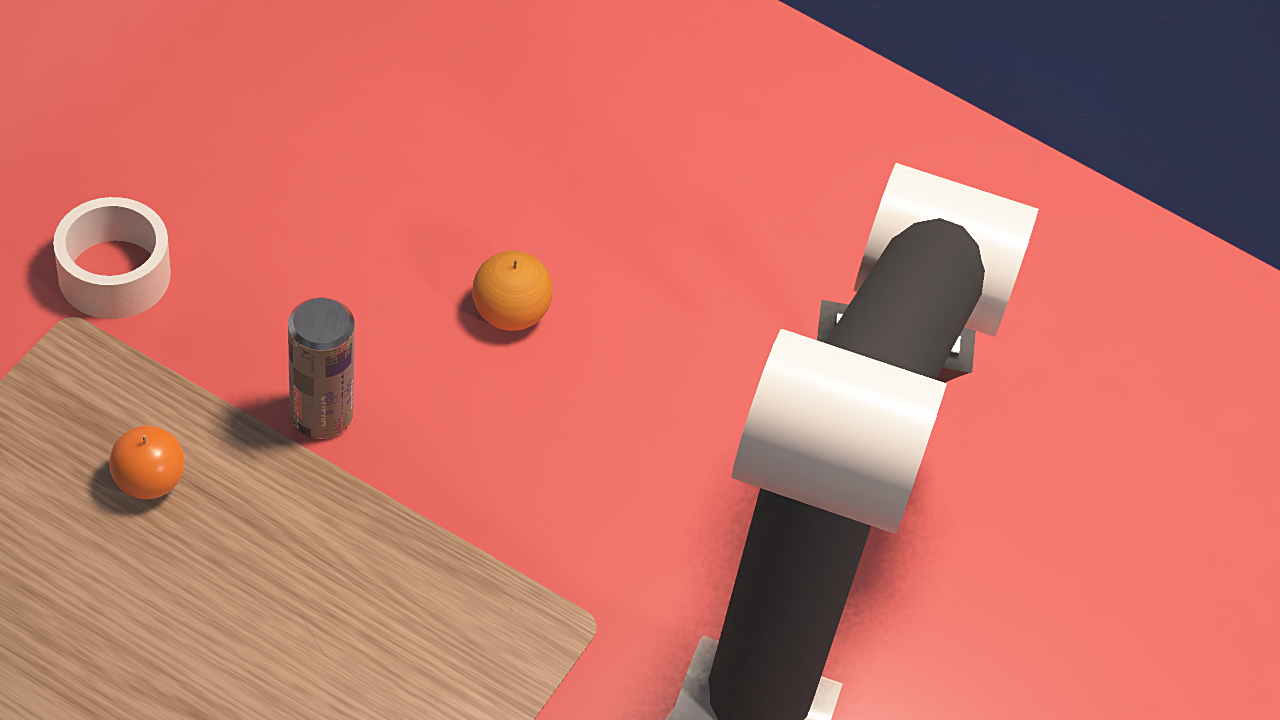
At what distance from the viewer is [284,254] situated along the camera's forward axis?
7.233ft

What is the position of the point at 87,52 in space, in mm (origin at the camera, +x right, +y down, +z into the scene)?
(-511, -285, 2318)

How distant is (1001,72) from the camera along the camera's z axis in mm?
3356

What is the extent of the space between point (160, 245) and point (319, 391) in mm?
218

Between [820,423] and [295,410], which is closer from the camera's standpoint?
[820,423]

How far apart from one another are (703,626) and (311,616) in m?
0.315

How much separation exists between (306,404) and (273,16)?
0.485 m

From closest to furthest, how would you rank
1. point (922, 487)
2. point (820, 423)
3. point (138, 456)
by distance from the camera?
point (820, 423) → point (138, 456) → point (922, 487)

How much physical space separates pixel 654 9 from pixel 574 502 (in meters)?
0.575

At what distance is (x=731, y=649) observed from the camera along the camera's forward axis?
1.764 metres

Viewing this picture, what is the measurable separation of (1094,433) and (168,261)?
81.5 cm

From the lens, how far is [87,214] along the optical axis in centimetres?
215.2

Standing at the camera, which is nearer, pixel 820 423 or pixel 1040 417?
pixel 820 423

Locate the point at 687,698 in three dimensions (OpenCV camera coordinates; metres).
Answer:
(0.035, 0.247, 1.831)

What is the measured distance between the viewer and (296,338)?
199.2 cm

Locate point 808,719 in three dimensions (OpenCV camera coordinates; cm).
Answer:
(12.3, 26.2, 182.5)

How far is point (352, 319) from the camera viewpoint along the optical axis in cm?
200.8

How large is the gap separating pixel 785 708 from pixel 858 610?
0.277 m

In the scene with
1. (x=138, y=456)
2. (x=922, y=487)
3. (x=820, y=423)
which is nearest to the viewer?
(x=820, y=423)

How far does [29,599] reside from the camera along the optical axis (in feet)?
6.484

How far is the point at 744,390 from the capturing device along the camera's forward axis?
2.169 metres

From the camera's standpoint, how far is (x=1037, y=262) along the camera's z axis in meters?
2.288

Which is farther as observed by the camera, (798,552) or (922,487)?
(922,487)
